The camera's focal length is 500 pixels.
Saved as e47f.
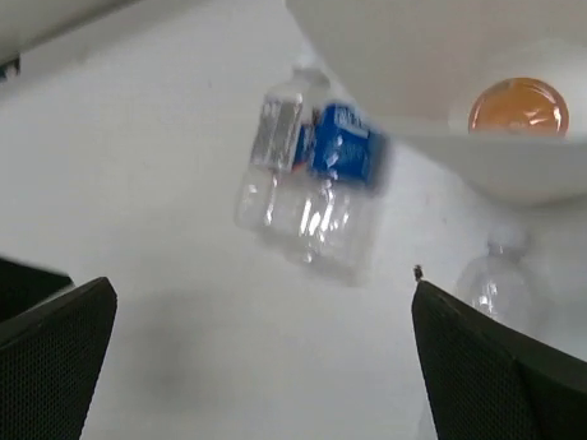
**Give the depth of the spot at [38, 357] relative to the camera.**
Depth: 4.0 inches.

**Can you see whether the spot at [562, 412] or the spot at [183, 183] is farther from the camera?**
I think the spot at [183, 183].

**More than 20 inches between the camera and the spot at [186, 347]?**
yes

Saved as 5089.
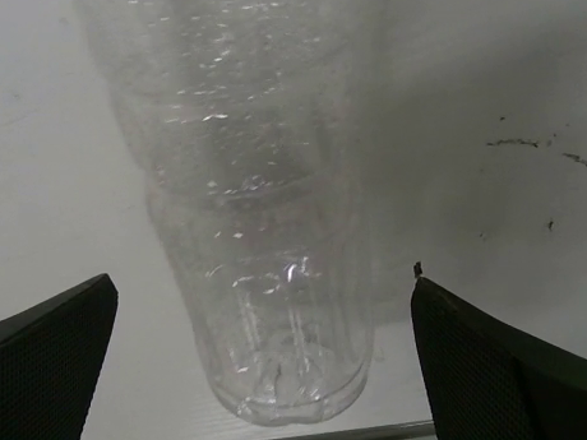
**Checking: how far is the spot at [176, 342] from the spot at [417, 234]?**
Straight line: 5.2 inches.

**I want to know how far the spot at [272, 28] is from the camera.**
The spot at [272, 28] sits about 5.8 inches away.

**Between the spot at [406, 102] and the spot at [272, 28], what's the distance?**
Estimated: 1.8 inches.

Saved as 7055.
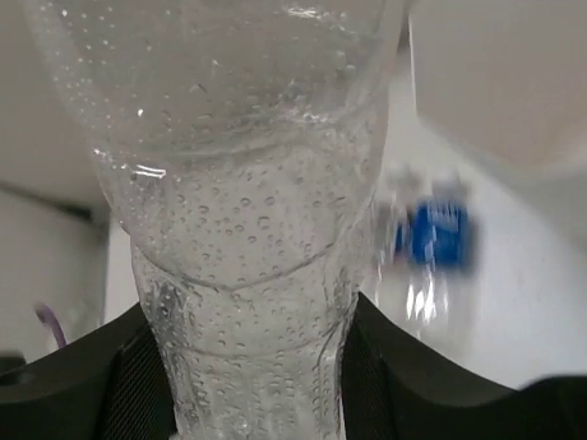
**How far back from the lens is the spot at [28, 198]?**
Depth: 39.8 inches.

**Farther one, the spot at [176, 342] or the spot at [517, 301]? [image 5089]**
It would be the spot at [176, 342].

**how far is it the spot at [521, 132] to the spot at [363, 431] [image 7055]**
roughly 16.0 inches

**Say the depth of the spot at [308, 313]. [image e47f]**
That's 21.0 inches.

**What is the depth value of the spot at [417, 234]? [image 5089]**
The spot at [417, 234] sits about 7.2 inches away.

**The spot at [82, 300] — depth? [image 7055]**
Its depth is about 41.2 inches.

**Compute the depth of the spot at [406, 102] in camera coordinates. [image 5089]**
Approximately 6.1 inches.

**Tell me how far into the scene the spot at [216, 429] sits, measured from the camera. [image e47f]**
22.2 inches.

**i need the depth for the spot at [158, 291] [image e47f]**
About 24.9 inches from the camera.

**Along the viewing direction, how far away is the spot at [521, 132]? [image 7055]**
Roughly 17.3 inches.

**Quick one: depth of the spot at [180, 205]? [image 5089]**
Maybe 7.6 inches.

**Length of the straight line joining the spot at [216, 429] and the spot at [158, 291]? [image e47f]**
The distance is about 7.2 inches.

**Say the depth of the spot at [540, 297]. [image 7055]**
It's roughly 20.4 inches from the lens.

